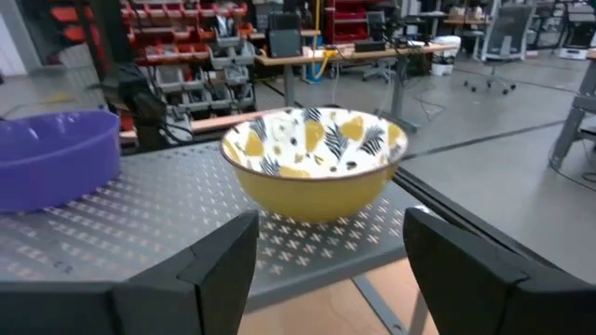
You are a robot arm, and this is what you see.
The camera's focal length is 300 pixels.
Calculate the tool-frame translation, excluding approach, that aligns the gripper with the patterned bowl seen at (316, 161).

It's 0.3 cm right and 2.5 cm down.

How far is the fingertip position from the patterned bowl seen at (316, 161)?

Around 14.2 cm, I'd say.

